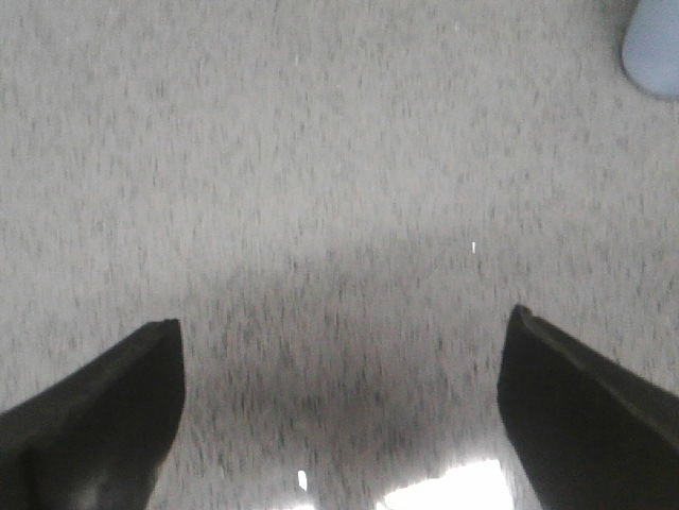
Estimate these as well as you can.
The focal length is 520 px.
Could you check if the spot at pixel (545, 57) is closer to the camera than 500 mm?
yes
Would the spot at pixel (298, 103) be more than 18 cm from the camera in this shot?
yes
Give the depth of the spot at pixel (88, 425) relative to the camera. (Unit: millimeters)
approx. 73 mm
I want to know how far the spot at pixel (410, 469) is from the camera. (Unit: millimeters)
approx. 240 mm
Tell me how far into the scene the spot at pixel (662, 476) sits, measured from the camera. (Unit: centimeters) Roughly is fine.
approx. 7 cm
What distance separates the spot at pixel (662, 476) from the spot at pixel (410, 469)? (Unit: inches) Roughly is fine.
approx. 7 in
